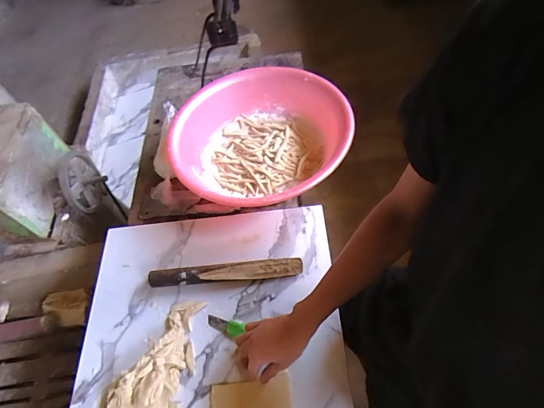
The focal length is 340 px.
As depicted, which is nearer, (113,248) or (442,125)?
(442,125)

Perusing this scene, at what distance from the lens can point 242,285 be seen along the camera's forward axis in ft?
2.254

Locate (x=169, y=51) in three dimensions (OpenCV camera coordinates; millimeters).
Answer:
(-703, -1044, 2346)

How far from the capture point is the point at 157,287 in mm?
692

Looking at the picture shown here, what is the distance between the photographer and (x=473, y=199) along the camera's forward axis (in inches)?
10.90

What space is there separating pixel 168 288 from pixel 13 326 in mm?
705

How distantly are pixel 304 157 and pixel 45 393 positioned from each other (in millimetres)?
1007

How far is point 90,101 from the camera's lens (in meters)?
2.184

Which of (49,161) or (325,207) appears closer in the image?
(49,161)

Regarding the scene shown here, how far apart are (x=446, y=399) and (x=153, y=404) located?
464 mm

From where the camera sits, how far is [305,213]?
0.763 metres

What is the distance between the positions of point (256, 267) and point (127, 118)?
6.509 feet

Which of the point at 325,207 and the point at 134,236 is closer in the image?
the point at 134,236

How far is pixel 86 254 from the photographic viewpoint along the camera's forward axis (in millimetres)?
1039

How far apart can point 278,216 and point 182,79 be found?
0.611 meters

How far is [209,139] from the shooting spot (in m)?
0.901

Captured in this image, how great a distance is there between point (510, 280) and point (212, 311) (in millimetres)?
537

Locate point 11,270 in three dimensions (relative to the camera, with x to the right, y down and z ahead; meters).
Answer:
(-0.782, 0.201, 1.030)

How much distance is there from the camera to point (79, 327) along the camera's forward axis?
1077 millimetres

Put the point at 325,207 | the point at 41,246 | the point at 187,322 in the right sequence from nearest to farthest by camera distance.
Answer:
the point at 187,322, the point at 41,246, the point at 325,207

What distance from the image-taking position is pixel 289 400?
1.873 feet

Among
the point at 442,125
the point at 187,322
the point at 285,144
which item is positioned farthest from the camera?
the point at 285,144

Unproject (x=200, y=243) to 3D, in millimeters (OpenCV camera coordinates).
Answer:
(-155, 87, 749)
